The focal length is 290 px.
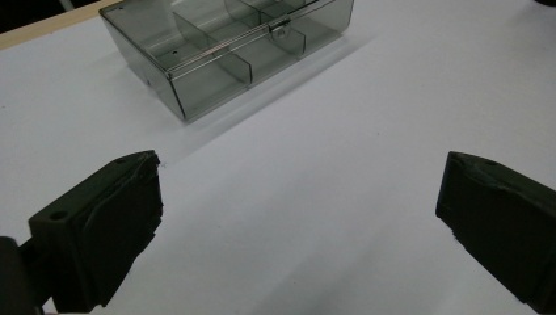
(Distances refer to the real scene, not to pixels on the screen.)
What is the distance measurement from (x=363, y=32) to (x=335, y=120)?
12.9 centimetres

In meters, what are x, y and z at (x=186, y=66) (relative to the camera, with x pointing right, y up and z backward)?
(-0.060, 0.060, -0.186)

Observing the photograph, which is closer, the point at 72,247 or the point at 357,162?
the point at 72,247

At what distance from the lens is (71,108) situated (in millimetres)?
234

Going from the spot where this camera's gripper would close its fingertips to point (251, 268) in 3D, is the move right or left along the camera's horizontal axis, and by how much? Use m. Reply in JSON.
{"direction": "left", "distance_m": 0.024}

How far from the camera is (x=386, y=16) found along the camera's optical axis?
0.301m

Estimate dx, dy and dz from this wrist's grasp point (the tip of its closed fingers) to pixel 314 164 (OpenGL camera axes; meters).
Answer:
(0.014, -0.003, -0.077)

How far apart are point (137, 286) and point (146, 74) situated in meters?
0.157

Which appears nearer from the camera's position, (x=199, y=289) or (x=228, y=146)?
(x=199, y=289)

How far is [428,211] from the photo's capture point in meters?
0.164

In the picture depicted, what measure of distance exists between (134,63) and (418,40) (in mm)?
261

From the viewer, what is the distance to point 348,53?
262 millimetres

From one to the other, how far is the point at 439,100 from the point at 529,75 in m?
0.087

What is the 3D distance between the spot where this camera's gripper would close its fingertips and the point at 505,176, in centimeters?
6.2

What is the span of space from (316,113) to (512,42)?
208 mm

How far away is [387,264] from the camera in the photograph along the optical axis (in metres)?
0.148

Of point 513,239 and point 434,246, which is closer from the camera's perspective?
point 513,239

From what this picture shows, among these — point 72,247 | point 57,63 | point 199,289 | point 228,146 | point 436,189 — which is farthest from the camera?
point 57,63

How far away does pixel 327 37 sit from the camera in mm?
271

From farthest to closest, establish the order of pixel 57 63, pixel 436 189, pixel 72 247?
pixel 57 63, pixel 436 189, pixel 72 247

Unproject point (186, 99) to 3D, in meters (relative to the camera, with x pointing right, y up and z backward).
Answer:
(-0.064, 0.041, -0.200)

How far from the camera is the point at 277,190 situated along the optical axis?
0.582 ft

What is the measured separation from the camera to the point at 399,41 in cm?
27.2

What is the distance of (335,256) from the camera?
15.1 centimetres

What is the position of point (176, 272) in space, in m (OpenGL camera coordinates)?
(-0.054, -0.061, -0.150)

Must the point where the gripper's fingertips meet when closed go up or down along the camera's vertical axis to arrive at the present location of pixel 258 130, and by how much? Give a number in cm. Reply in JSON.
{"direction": "up", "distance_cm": 2.2}

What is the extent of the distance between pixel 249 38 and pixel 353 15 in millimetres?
158
